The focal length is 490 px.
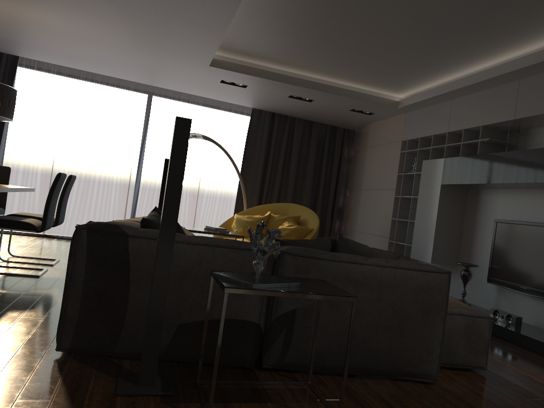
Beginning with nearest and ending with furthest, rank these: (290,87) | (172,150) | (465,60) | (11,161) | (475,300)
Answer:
(172,150), (465,60), (475,300), (290,87), (11,161)

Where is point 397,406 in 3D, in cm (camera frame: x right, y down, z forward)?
(63, 102, 242)

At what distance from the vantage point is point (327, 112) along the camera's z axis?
7.62 metres

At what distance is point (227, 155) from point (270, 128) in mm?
1499

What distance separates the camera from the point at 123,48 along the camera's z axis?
19.2ft

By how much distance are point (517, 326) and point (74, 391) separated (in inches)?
149

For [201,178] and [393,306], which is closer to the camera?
[393,306]

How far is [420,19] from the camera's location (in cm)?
412

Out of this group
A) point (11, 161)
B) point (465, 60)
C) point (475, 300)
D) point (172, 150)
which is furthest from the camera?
point (11, 161)

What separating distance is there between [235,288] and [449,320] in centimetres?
173

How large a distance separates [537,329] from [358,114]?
4.16 m

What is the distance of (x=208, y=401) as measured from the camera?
226 centimetres

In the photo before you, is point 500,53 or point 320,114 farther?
point 320,114

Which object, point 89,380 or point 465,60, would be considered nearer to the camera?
point 89,380

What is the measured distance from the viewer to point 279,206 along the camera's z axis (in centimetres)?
728

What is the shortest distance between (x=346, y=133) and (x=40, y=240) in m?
5.22

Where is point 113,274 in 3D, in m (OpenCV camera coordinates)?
(-0.82, 0.37, 2.64)

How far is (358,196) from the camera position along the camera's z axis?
8.10m

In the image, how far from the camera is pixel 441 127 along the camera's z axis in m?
5.88

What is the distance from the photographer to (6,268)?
16.1 feet

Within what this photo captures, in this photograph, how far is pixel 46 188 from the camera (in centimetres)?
772

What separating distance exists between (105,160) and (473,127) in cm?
554

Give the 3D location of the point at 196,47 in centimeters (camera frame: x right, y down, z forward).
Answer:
(-80, -168, 537)
